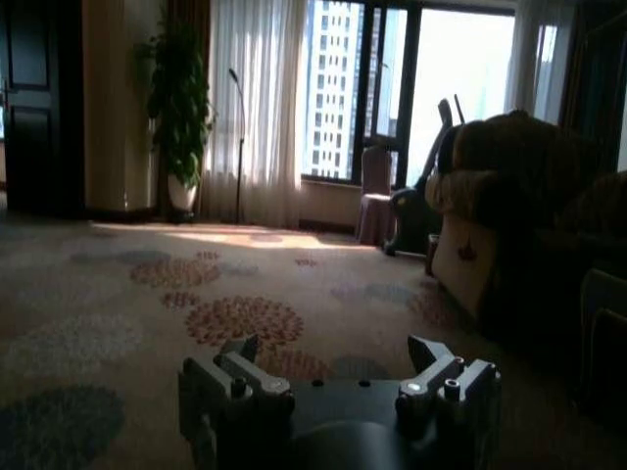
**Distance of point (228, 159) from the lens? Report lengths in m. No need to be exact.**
4.2 meters

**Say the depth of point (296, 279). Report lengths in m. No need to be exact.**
2.3 meters

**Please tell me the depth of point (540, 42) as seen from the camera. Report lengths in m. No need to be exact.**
3.8 meters

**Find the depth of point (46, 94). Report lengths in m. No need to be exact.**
3.2 meters

